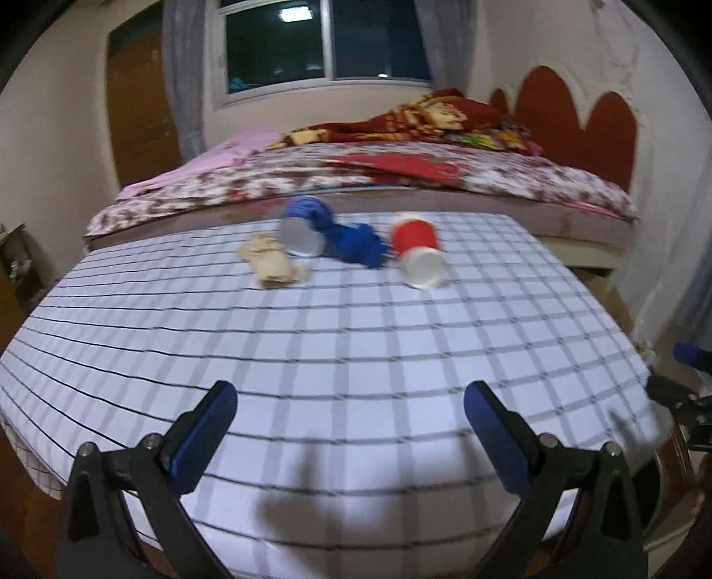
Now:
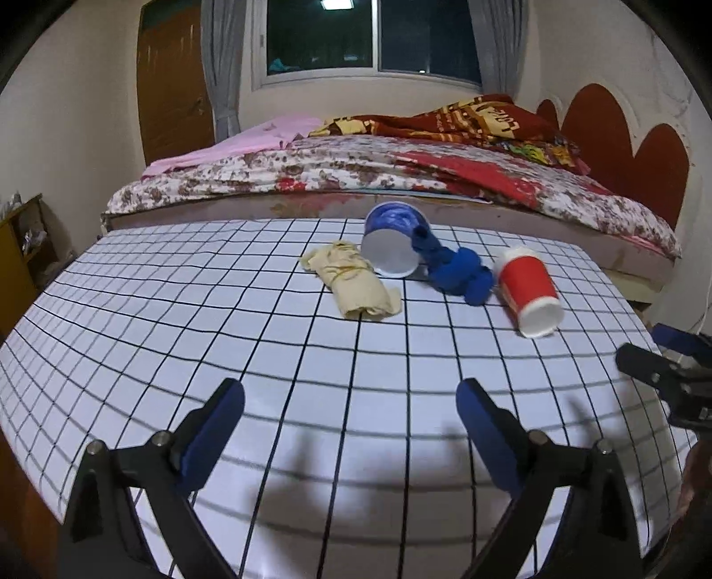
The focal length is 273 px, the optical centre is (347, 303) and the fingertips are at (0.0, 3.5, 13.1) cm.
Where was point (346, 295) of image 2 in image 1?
[261, 269]
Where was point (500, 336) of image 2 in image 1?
[389, 289]
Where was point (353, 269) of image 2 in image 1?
[267, 251]
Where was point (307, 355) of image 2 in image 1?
[230, 315]
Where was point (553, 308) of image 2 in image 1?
[431, 258]
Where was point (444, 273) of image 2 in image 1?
[342, 246]
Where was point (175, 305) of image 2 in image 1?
[143, 296]
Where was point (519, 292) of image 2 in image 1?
[403, 250]
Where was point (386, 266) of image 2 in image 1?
[299, 248]
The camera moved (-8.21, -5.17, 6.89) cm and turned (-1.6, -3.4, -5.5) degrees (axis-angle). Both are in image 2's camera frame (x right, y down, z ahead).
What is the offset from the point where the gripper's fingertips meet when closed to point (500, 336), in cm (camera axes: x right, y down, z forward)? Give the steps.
Same point in image 1: (389, 289)
Lens distortion: too large to triangulate
Depth by eye ≈ 23.7 cm
Right of the camera ≈ 15.1 cm
Down from the camera ≈ 3.2 cm
From the fingertips = (right, down, depth) - fingertips = (15.1, 3.2, 23.7) - (0.0, 3.5, 13.1) = (15.1, -0.3, 10.6) cm
Would the fingertips close on that exact spot? no
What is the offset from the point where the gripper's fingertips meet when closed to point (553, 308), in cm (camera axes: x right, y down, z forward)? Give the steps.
Same point in image 1: (431, 258)
Lens distortion: too large to triangulate
Depth by eye ≈ 20.2 cm
Right of the camera ≈ 19.3 cm
Down from the camera ≈ 0.5 cm
From the fingertips = (right, down, depth) - fingertips = (19.3, 0.5, 20.2) - (0.0, 3.5, 13.1) = (19.3, -3.0, 7.1) cm
Would the fingertips close on that exact spot? no
